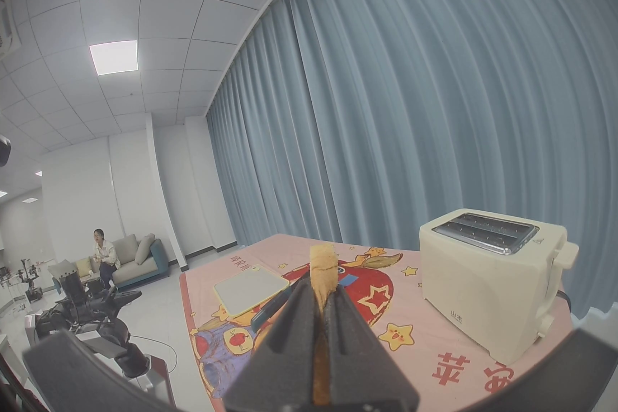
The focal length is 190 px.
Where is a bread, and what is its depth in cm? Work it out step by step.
Pixel: (324, 268)
Edge pixels: (310, 278), (338, 278)
Apparent span = 338 - 310 = 28 px
True span ≈ 1.3 cm
Distance from the camera = focal length * true span / apparent span = 190 * 1.3 / 28 = 8.8 cm
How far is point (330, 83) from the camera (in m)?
1.133
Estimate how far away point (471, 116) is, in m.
0.683
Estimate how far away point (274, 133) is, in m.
1.737
